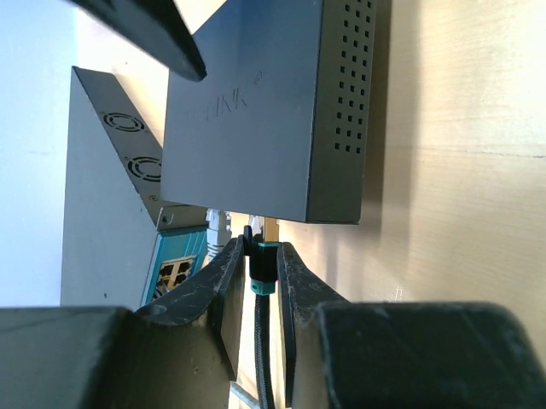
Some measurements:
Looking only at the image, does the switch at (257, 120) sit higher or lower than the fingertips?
Higher.

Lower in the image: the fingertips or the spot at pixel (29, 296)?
The spot at pixel (29, 296).

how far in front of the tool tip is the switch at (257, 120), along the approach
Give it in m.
About 0.026m.

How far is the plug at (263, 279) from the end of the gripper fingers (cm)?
About 2.5cm.

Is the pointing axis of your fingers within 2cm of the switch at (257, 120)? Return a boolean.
False

